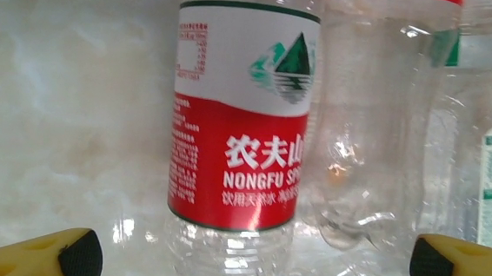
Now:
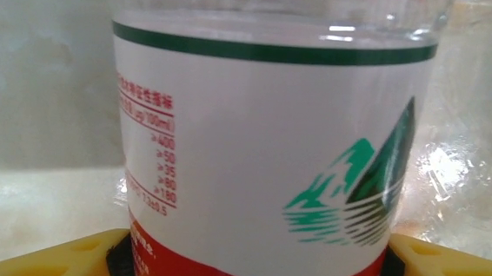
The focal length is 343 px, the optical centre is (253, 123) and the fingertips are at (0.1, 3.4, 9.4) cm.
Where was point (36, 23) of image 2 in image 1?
[129, 16]
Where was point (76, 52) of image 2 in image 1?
[147, 33]
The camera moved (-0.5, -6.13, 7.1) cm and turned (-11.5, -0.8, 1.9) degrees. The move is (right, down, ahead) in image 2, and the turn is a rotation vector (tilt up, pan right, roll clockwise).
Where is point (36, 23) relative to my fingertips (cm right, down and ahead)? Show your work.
In image 1: (129, 16)
Lens distortion: small
With the camera's turn undone = (129, 16) rotated by (11.5, 0.8, -1.9) degrees = (119, -60)
Disparity in x = 119 - 36 = 83 px
Pixels from centre = 119 - 253 = -134 px
Depth = (focal length × move right - pixels from centre × move ahead) / disparity = (343 × (-0.5) - (-134) × 7.1) / 83 = (-171.5 - (-951.4)) / 83 = 779.9 / 83 = 9.4 cm
Right of the camera = (x - centre x) × depth / focal length = (36 - 253) × 9.4 / 343 = -5.9 cm
Down from the camera = (y - centre y) × depth / focal length = (23 - 123) × 9.4 / 343 = -2.7 cm
Offset = (right, down, depth) - fingertips = (-5.9, -2.7, 9.4) - (0.1, 3.4, 9.4) = (-6.0, -6.1, 0.0) cm
If I closed now, would that point be between the fingertips? no
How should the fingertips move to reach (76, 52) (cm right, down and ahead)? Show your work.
In image 1: (147, 33)
Lens distortion: small
With the camera's turn undone = (147, 33) rotated by (11.5, 0.8, -1.9) degrees = (140, -41)
Disparity in y = -41 - 52 = -93 px
Pixels from centre = -41 - 123 = -164 px
Depth = (focal length × move down - pixels from centre × move ahead) / disparity = (343 × (-6.13) - (-164) × 7.1) / (-93) = (-2102.59 - (-1164.4)) / (-93) = -938.19 / (-93) = 10.1 cm
Right of the camera = (x - centre x) × depth / focal length = (76 - 253) × 10.1 / 343 = -5.2 cm
Down from the camera = (y - centre y) × depth / focal length = (52 - 123) × 10.1 / 343 = -2.1 cm
Offset = (right, down, depth) - fingertips = (-5.2, -2.1, 10.1) - (0.1, 3.4, 9.4) = (-5.3, -5.5, 0.7) cm
If I closed now, would that point be between the fingertips? no
